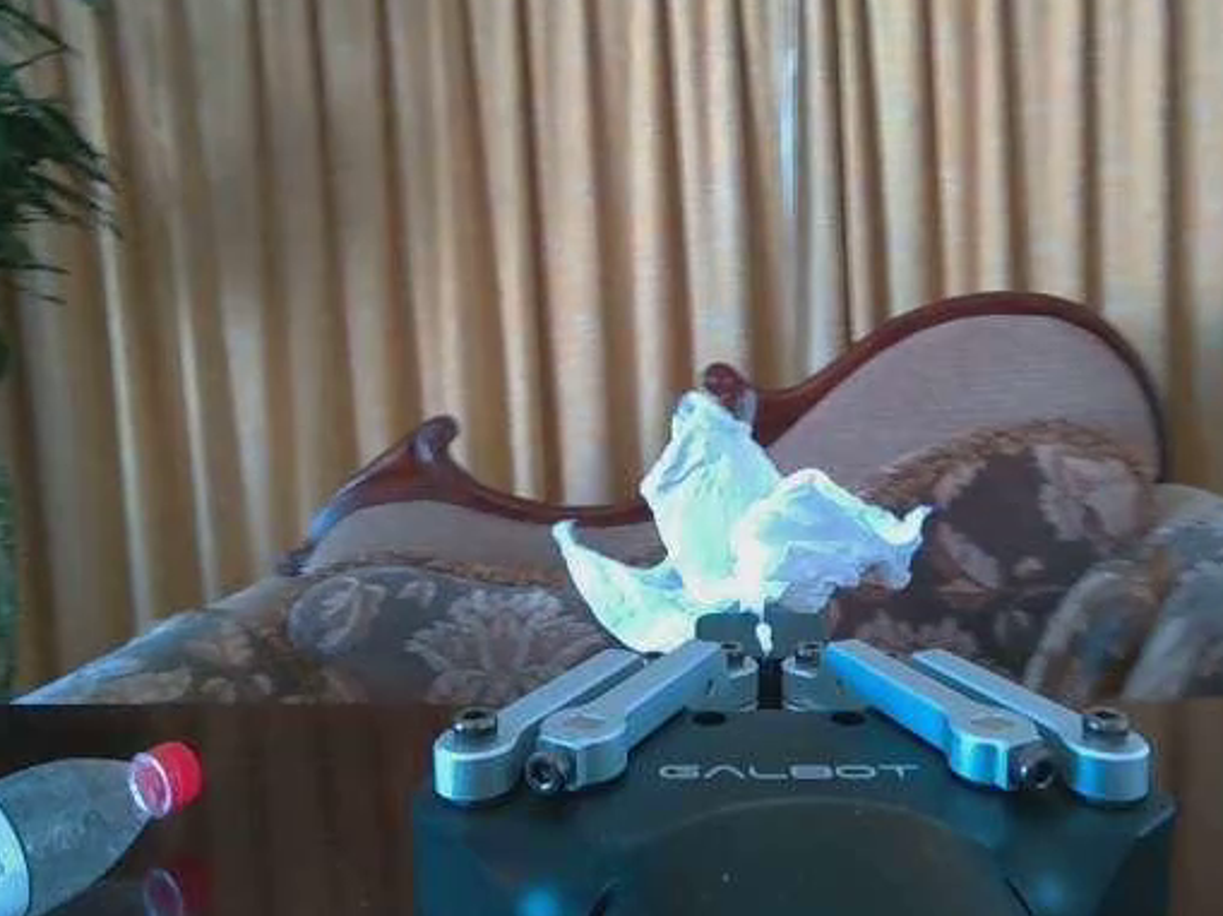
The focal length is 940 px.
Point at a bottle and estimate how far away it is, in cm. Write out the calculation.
Pixel: (37, 842)
Edge pixels: (26, 770), (91, 888)
Size in pixels = √((91 − 26)² + (888 − 770)²) = 135 px
Physical size ≈ 6.0 cm
Depth = focal length × physical size / size in pixels = 940 × 6.0 / 135 = 41.8 cm
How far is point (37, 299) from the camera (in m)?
2.424
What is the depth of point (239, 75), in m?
2.352
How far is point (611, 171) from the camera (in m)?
2.292
